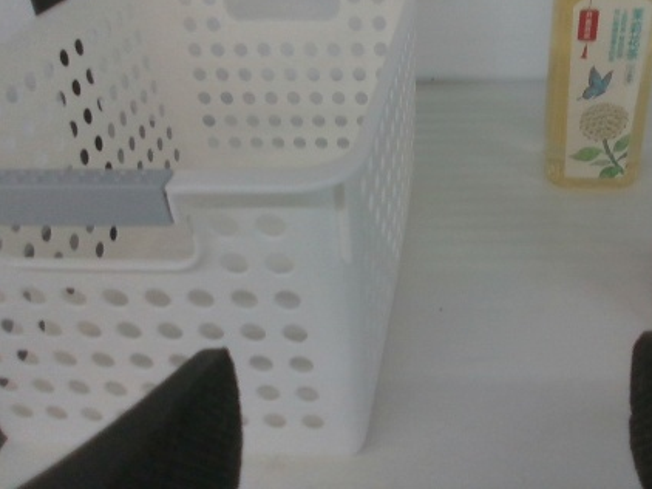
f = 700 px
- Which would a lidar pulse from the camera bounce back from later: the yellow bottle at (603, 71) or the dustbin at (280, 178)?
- The yellow bottle
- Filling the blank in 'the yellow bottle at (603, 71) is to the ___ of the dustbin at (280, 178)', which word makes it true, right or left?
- Right
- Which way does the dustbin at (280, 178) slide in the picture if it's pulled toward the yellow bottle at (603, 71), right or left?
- Right
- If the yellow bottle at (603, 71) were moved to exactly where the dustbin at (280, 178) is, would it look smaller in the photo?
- No
